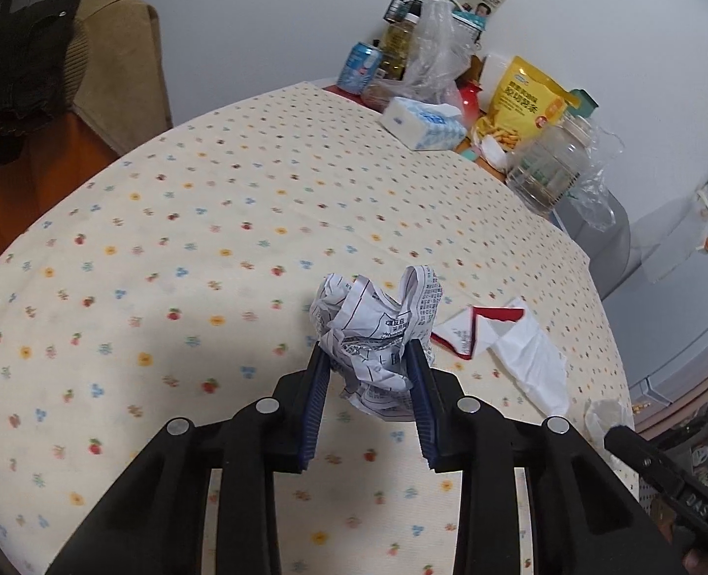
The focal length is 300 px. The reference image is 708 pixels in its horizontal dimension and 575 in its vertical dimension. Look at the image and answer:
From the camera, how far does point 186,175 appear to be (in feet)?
0.698

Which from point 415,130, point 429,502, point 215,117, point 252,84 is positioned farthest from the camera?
point 252,84

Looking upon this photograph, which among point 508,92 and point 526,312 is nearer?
point 526,312

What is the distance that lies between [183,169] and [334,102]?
0.339 m

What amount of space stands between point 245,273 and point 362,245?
9.9cm

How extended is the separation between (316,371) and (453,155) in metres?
0.511

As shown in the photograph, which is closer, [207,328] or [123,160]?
[207,328]

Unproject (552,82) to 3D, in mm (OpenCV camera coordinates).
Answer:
(491, -505, 501)

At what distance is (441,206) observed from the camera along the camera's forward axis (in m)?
0.350

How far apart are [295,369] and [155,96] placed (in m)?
0.424

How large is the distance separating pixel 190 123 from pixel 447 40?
0.550m

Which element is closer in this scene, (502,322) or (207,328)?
(207,328)

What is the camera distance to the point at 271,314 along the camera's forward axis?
173 mm

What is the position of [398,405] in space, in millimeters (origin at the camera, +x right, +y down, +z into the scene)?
(17, 47, 113)

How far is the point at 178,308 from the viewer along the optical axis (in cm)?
14.9

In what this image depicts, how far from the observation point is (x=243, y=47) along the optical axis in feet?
2.647

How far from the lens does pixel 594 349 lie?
30.9 cm

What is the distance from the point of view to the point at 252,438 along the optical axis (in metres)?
0.064

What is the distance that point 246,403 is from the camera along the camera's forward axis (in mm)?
136

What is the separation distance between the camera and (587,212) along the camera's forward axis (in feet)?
1.854

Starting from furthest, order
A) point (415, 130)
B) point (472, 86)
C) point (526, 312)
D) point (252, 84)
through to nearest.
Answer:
1. point (252, 84)
2. point (472, 86)
3. point (415, 130)
4. point (526, 312)

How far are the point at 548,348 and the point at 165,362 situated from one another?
309 millimetres

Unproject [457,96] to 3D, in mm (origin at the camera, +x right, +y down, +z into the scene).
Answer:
(228, -421, 545)
